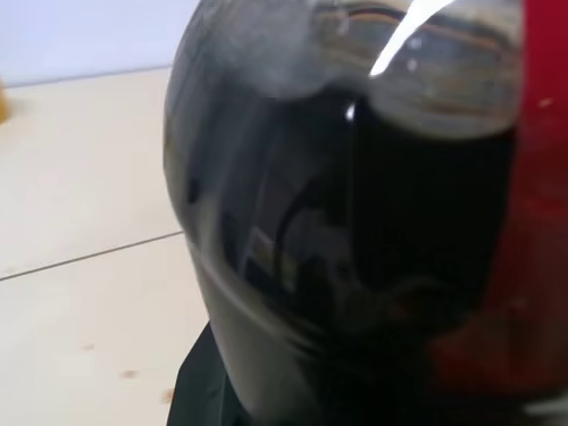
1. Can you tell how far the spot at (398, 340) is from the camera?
roughly 82 mm
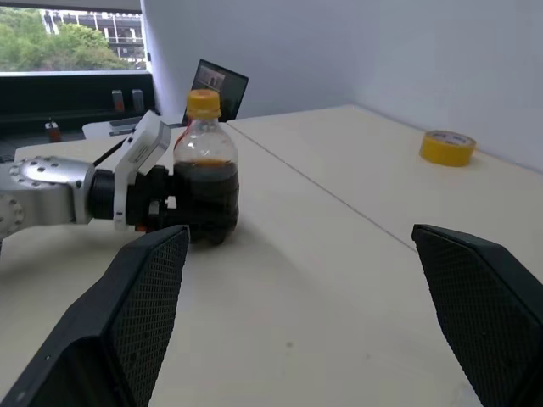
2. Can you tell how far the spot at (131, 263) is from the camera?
roughly 72 mm
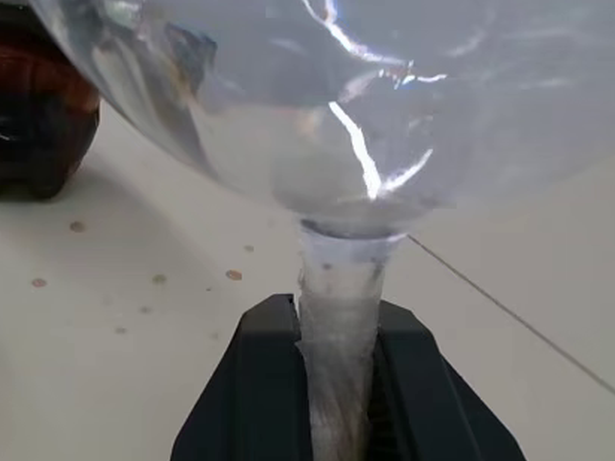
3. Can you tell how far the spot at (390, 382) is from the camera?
roughly 71 mm
